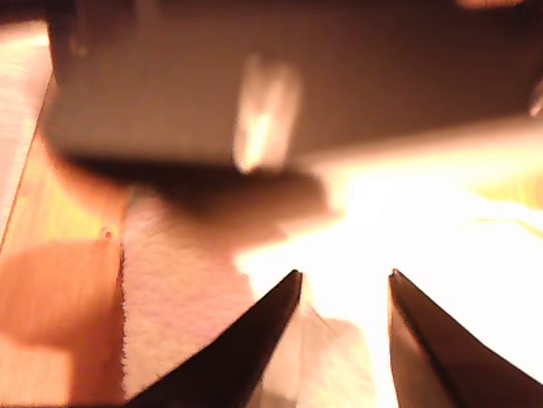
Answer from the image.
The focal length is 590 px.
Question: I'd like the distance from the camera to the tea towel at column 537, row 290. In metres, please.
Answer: 0.268 metres, roughly.

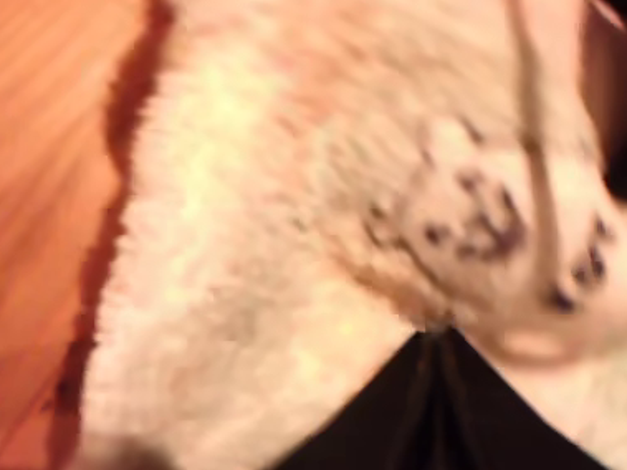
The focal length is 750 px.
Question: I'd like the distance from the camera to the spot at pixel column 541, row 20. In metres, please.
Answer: 0.149 metres, roughly.

